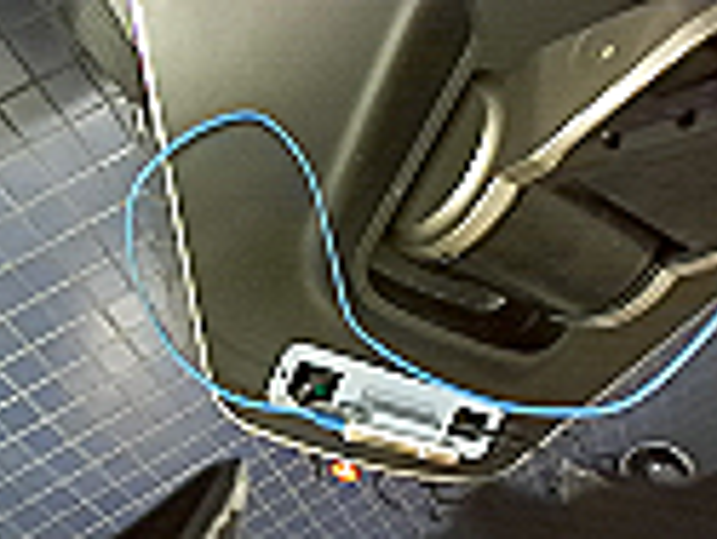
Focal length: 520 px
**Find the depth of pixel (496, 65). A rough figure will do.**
About 41cm

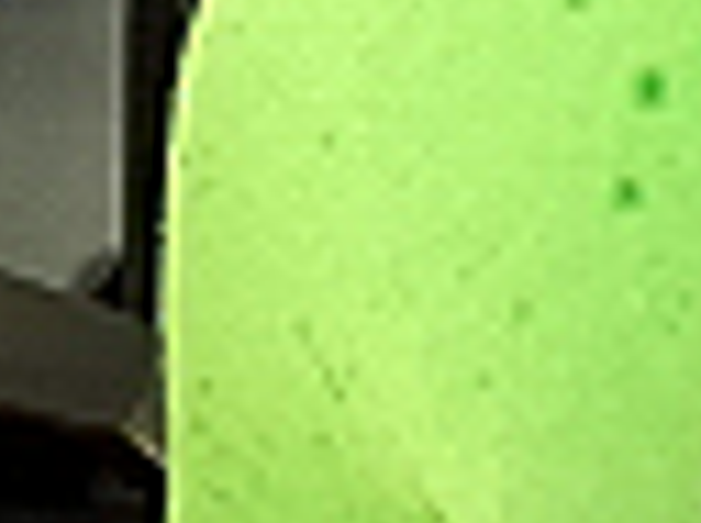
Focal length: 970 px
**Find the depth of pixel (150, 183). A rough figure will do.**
About 54cm

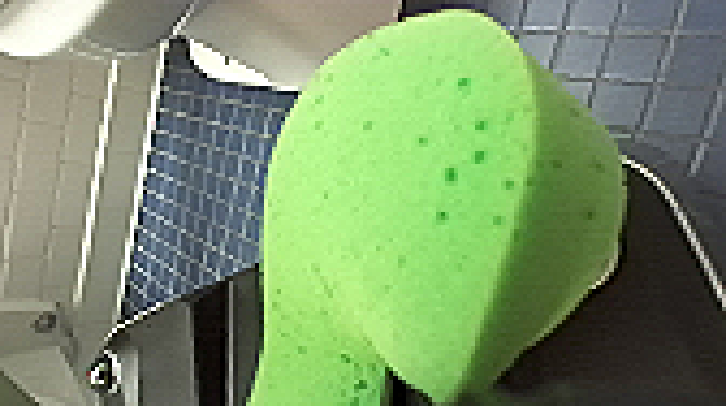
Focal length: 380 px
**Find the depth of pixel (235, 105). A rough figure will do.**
About 79cm

